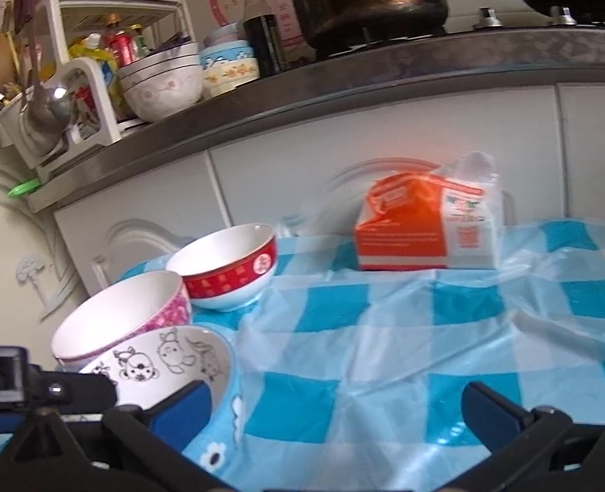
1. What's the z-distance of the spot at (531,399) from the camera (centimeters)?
Close to 16.4 cm.
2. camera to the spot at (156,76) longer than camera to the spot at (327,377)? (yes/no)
yes
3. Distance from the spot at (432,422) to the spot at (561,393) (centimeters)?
7.2 cm or so.
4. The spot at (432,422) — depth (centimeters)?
I'd estimate 17.2 cm.
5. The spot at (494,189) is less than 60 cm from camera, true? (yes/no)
yes
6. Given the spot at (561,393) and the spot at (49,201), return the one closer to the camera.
Closer: the spot at (561,393)
